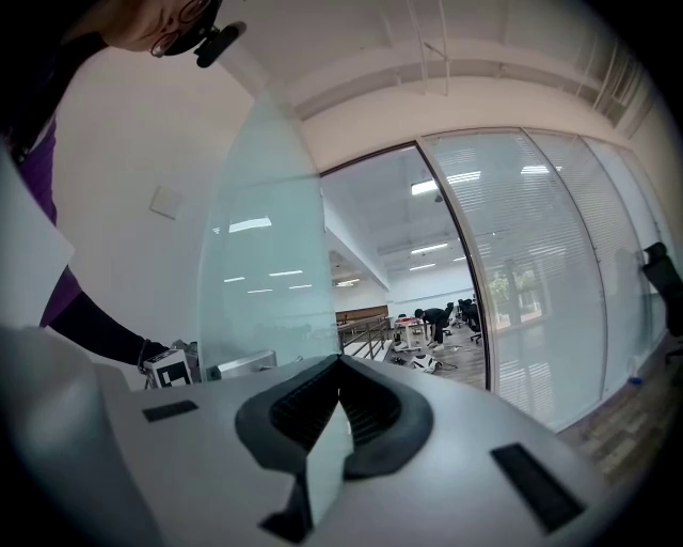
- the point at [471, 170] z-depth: 32.7 inches
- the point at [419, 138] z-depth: 39.3 inches
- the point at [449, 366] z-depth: 86.8 inches
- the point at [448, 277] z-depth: 150.1 inches
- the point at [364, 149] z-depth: 45.2 inches
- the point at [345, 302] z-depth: 174.0 inches
